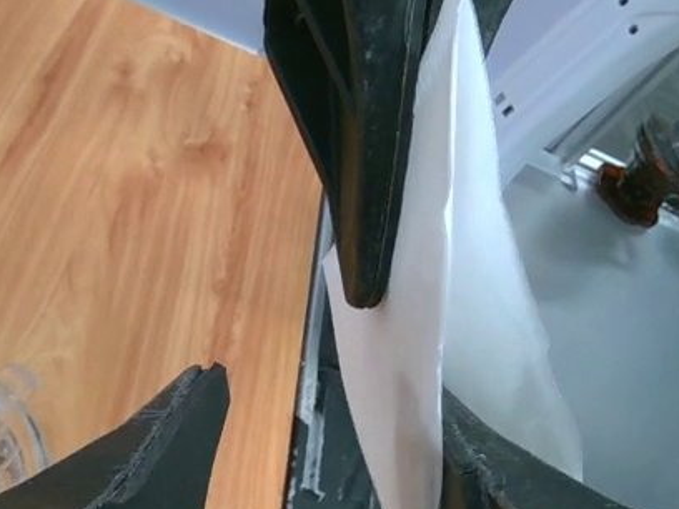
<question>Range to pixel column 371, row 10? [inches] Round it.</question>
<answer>5 in.</answer>
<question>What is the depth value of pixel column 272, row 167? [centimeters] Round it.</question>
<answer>67 cm.</answer>
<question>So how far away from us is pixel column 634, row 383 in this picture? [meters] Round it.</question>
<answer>0.72 m.</answer>
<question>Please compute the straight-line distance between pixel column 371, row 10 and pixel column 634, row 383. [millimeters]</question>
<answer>679 mm.</answer>
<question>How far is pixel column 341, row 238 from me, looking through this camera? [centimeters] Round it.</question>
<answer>15 cm.</answer>
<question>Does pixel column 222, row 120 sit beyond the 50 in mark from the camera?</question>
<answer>No.</answer>
